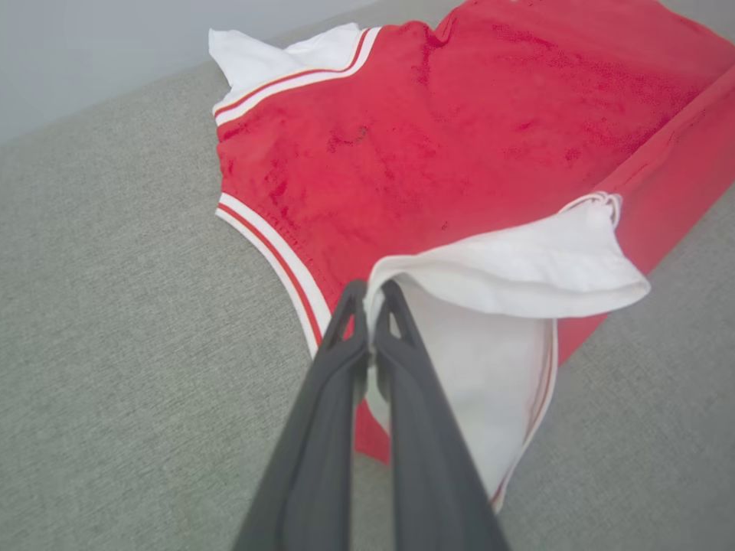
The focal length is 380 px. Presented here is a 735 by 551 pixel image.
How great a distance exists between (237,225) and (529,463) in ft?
0.658

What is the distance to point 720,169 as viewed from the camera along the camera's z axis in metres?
0.231

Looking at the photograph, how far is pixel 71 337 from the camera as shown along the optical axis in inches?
8.22

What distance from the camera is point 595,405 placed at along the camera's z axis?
184mm

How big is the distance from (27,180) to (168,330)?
19.3 cm

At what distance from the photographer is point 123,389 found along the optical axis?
19.4 cm

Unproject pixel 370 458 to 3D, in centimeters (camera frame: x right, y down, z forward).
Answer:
(0.2, 8.4, 17.5)

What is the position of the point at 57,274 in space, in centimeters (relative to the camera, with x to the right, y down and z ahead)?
(-18.7, -0.1, 23.0)

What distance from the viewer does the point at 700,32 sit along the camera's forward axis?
0.301 metres

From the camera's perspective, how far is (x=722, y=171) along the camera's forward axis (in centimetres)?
23.1

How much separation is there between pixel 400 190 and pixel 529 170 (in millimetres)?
86

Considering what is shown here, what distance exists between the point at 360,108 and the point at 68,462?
264mm

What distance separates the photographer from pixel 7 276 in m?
0.233

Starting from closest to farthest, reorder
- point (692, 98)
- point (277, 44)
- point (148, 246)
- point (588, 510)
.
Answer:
point (588, 510), point (148, 246), point (692, 98), point (277, 44)

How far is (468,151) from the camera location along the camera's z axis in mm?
248

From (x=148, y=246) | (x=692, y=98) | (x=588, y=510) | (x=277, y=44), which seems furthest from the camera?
(x=277, y=44)

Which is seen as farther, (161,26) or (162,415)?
(161,26)

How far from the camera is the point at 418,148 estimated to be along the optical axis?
9.83 inches

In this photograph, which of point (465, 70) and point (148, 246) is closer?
point (148, 246)

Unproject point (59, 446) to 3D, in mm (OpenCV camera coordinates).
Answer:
(-148, 82, 183)

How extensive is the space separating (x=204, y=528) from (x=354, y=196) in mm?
183

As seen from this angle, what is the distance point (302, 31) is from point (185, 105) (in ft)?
0.486

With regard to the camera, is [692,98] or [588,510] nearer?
[588,510]
